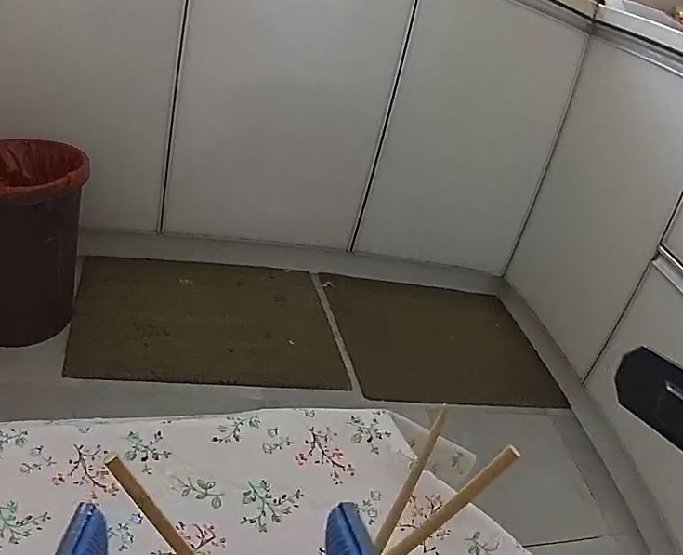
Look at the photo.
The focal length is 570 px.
The distance between the lens and point (298, 497) is 17 in.
The camera sees point (652, 68) at a depth of 37 in.
In camera coordinates, point (323, 491) has a depth of 18 in.
Of point (642, 109) and point (136, 240), nearest the camera position is point (642, 109).
